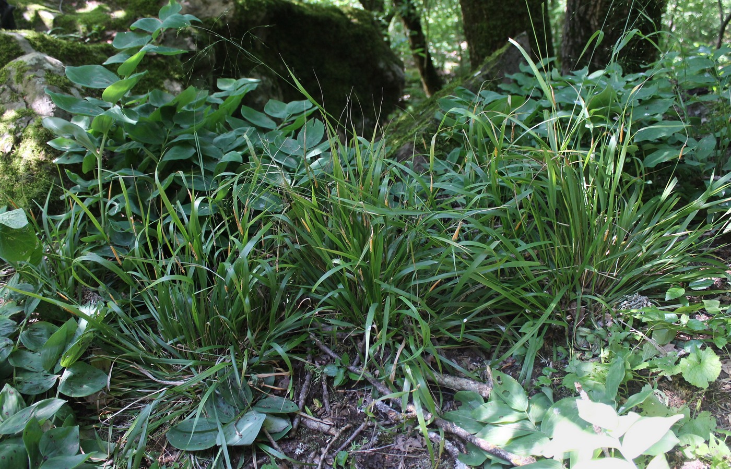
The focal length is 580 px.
Say the depth of the broad green leaf at [645, 434]. In mm, please. 759
Say the depth of the moss-covered rock at [424, 114]. In mm, please. 1839
Say the depth of the dry stick at [437, 419]. In mm, please. 992
Say the depth of the fallen twig at [303, 394]. In mm, please. 1079
Say the depth of the point at [264, 355]. In mm, please. 1097
Say the depth of the point at [190, 110]. In mm, please. 1382
